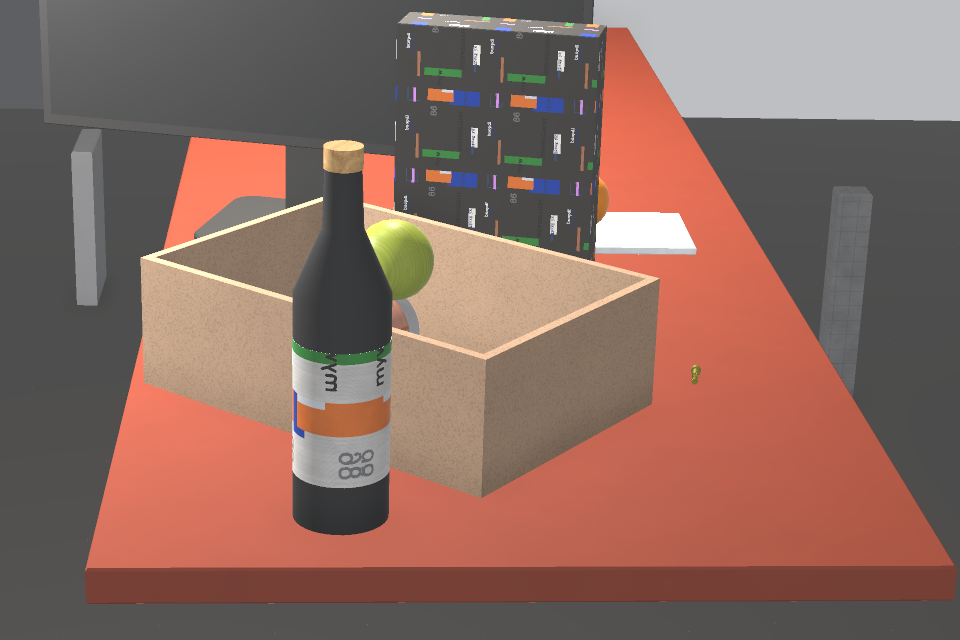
closest to cam between the bottle seen at (341,364) and the box seen at (501,127)? -> It looks like the bottle is nearer.
Is the camera more than 3 m away from pixel (509,415)? Answer yes or no. -> no
Say the depth of pixel (471,248). Roughly is fine. -> Estimated at 1.9 m.
Please tell me the depth of pixel (97,37) as seen from the camera. Roughly is fine. -> That's 2.3 m.
Which of pixel (300,503) and pixel (404,311) is at the greater distance from the camera? -> Pixel (404,311) is further.
